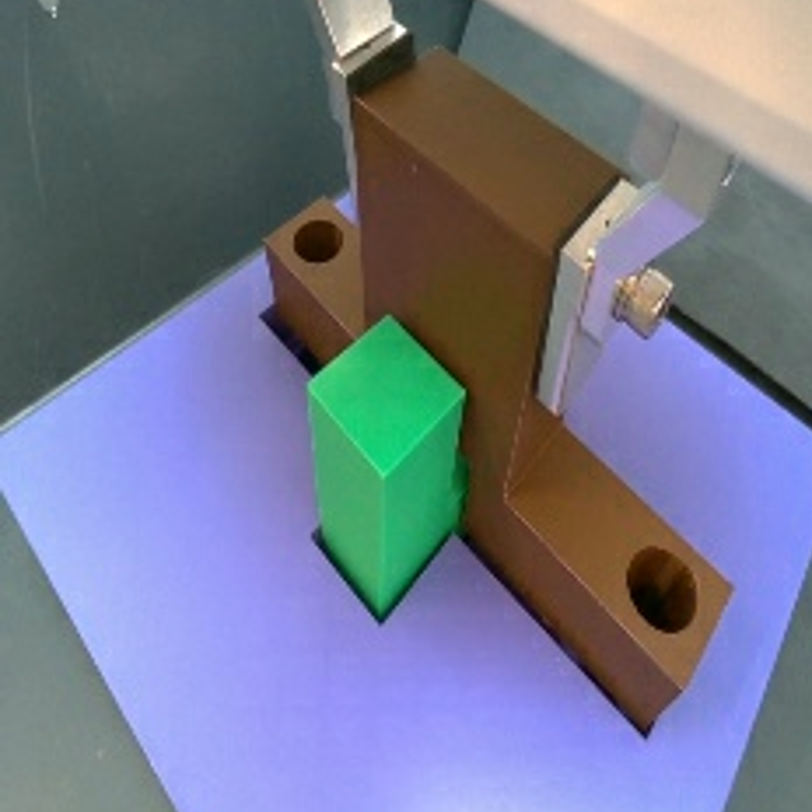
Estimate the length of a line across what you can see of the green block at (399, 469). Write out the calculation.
Actual size ≈ 4.3 cm
Endpoints: (316, 469), (463, 469)
Size in the image = 463 - 316 = 147 px
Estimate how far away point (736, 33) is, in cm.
6.5
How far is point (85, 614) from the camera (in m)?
0.161
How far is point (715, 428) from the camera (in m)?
0.221
